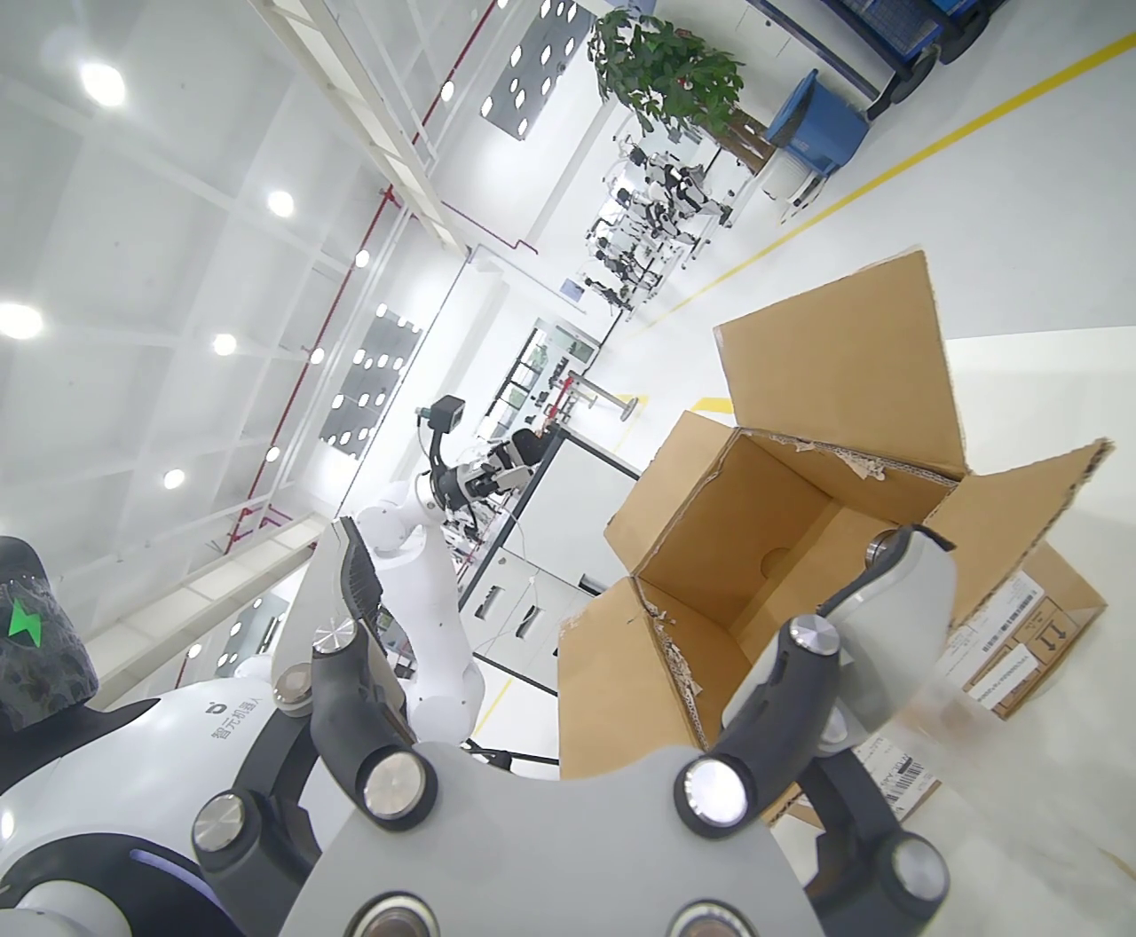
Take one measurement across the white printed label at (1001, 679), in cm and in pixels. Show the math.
Physical span ~ 4.8 cm
Opposite edges: (978, 701), (1031, 653)
Span in pixels = sqrt((1031 - 978)**2 + (701 - 653)**2) = 72 px
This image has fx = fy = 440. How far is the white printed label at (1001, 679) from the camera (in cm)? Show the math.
Depth = focal length * physical span / span in pixels = 440 * 4.8 / 72 = 29.3 cm
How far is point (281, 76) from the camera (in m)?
2.61
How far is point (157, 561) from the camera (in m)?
3.44
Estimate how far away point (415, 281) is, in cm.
480.3
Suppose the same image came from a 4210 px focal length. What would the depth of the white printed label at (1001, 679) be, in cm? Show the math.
Depth = focal length * physical span / span in pixels = 4210 * 4.8 / 72 = 280.7 cm
